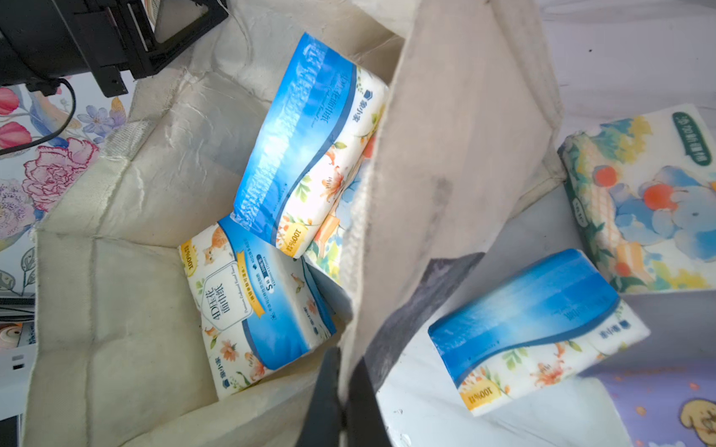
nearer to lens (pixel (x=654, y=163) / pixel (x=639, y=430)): pixel (x=639, y=430)
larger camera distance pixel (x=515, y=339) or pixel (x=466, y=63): pixel (x=515, y=339)
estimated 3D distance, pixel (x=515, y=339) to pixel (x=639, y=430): 2.8 inches
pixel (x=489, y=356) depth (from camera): 9.0 inches
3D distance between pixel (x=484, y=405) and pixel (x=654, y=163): 8.9 inches
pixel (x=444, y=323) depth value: 10.0 inches
